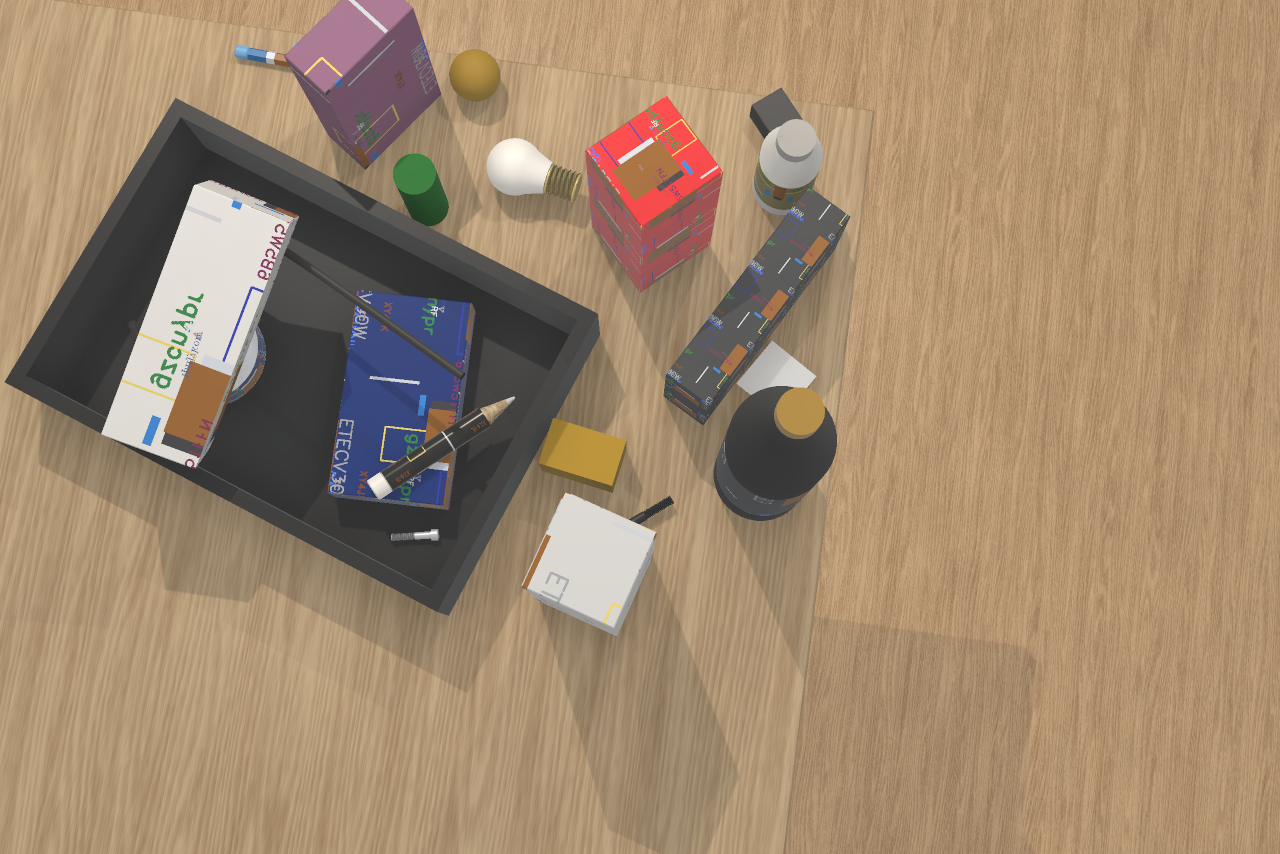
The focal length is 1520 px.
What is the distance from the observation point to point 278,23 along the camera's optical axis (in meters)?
2.19

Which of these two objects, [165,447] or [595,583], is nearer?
[595,583]

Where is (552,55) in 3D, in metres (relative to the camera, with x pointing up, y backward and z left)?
(0.535, -2.189, 0.126)

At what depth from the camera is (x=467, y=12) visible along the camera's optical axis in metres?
2.20

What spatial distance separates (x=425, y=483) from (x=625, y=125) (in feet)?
1.06

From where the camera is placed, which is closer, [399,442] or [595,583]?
[595,583]

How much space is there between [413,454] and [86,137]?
1.325 feet

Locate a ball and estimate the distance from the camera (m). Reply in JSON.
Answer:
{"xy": [474, 75], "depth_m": 1.249}

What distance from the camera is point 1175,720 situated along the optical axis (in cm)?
204.2

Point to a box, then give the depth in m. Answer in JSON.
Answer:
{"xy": [400, 396], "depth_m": 1.211}

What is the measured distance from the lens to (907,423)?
210.5 cm

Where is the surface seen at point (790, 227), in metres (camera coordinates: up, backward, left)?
(0.154, -1.174, -0.116)

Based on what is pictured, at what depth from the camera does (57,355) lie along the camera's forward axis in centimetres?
120.6

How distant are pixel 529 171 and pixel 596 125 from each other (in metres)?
0.09

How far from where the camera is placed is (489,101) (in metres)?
1.29

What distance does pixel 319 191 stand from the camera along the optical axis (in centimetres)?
121.1

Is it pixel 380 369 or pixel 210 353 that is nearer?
pixel 210 353

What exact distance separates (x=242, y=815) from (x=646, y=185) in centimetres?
58.3

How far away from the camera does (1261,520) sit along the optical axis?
208.6 cm
